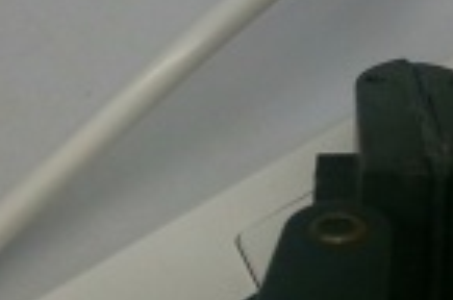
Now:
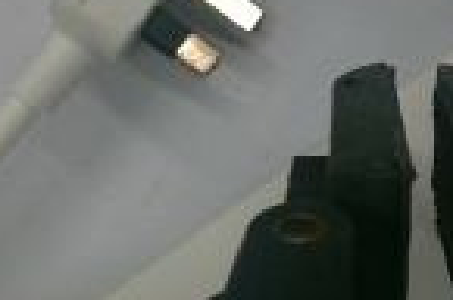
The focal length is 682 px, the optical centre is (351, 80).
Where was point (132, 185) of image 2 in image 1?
out of view
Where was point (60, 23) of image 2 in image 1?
out of view
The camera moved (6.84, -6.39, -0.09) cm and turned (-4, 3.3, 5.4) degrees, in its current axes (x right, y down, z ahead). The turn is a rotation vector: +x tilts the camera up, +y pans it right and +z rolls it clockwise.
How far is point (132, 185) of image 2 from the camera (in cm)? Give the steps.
Same point in image 1: out of view, so can't triangulate
Estimated depth ≈ 15.5 cm
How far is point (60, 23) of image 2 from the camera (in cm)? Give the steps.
Same point in image 1: out of view, so can't triangulate
Estimated depth ≈ 13.6 cm
